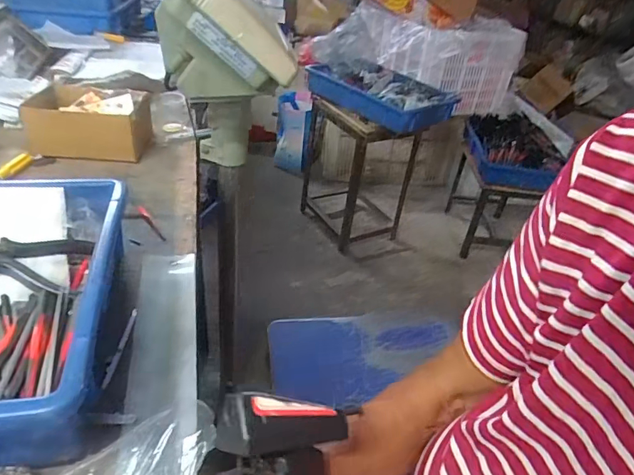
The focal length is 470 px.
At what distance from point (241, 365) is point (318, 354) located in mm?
183

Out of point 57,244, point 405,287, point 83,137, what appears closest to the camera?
point 57,244

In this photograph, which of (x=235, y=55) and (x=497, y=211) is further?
(x=497, y=211)

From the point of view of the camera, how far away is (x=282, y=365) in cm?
105.6

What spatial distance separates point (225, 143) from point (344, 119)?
0.830 m

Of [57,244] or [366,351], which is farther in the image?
[366,351]

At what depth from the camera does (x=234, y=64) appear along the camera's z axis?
48.8 cm

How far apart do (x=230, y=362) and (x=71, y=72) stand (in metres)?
0.704

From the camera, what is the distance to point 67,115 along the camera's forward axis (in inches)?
23.97

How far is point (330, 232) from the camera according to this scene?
1.682 m

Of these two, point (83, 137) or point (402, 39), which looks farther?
point (402, 39)

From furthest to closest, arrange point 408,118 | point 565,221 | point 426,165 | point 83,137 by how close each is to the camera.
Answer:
1. point 426,165
2. point 408,118
3. point 83,137
4. point 565,221

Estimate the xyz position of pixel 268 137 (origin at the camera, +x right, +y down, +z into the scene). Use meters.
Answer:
(-0.229, -0.478, 2.213)

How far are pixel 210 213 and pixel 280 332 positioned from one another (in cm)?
63.2

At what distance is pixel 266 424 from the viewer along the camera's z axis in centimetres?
24.2

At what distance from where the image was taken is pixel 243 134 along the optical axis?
633 millimetres

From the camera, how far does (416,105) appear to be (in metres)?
1.286

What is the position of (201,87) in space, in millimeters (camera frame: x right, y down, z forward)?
(-128, -167, 516)

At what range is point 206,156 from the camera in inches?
26.53

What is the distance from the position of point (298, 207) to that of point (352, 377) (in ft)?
2.731

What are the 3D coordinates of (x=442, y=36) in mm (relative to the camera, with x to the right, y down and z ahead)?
(427, -684, 1581)

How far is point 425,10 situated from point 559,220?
1695 millimetres

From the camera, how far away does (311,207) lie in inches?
69.57
